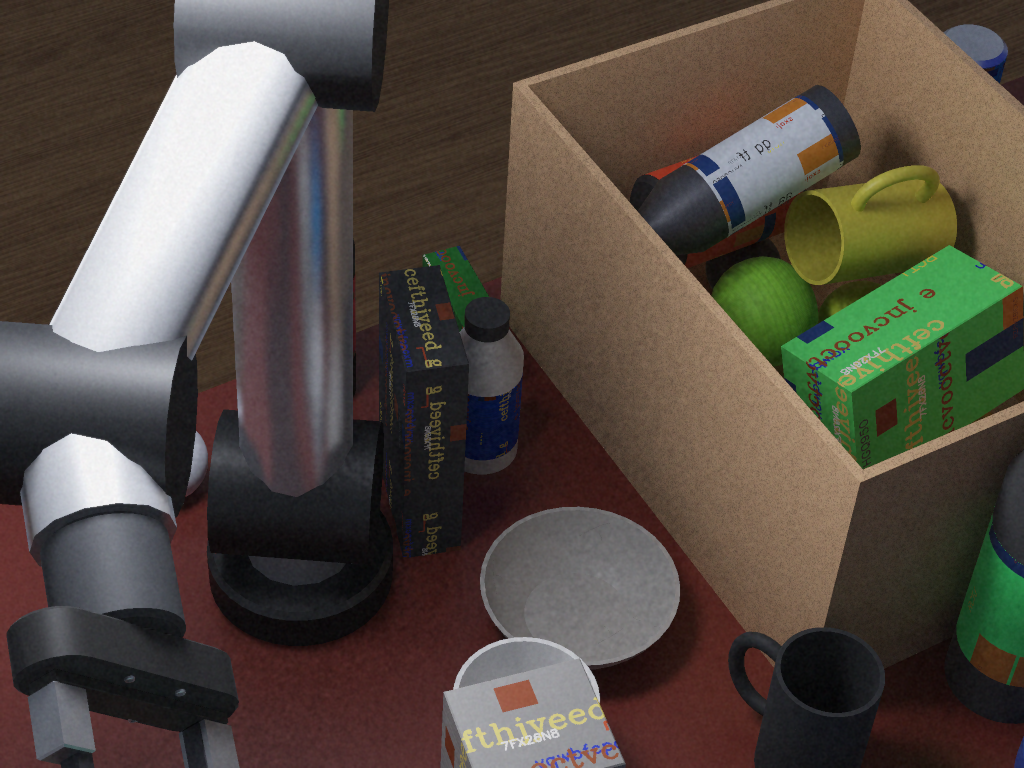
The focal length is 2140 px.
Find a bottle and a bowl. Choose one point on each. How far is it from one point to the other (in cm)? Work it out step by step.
Bottle: pixel (752, 172), depth ≈ 145.5 cm
Bowl: pixel (581, 583), depth ≈ 142.6 cm
Gap across the image ≈ 30.1 cm
Depth gap = 145.5 - 142.6 = 2.9 cm
Distance = √(gap across the image² + depth gap²) = √(30.1² + 2.9²) = 30.2 cm
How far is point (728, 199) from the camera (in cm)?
145.1
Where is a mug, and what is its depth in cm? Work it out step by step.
Location: (870, 226)
Edges: (786, 248), (953, 206)
Apparent span = √((953 - 786)² + (248 - 206)²) = 172 px
Real span ≈ 12.1 cm
Depth = focal length × real span / apparent span = 2140 × 12.1 / 172 = 150.5 cm
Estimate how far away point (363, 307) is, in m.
2.577
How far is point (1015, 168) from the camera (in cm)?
147.1
